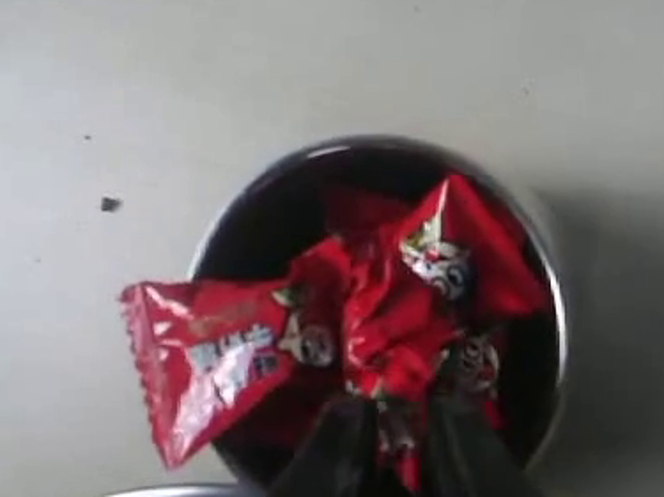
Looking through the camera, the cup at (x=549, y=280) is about 138 mm away.
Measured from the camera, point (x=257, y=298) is 142 mm away.
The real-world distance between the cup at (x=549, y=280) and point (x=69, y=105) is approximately 162 mm.
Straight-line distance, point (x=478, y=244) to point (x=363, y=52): 99 mm.
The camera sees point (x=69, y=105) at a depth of 250 mm.
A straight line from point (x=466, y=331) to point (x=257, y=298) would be 35 mm long.
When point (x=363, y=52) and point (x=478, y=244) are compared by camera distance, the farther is point (x=363, y=52).
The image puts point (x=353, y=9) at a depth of 228 mm.
